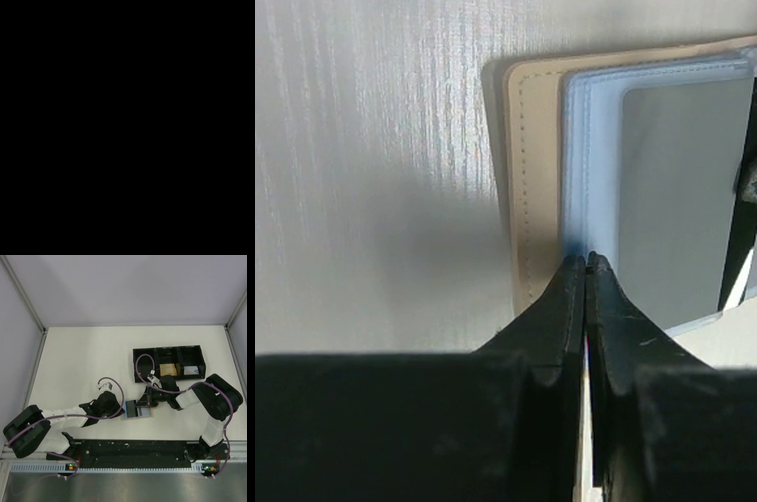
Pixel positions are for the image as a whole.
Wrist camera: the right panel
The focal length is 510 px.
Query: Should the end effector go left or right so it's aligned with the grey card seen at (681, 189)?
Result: Right
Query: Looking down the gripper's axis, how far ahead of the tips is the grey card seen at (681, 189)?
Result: Approx. 2.2 centimetres
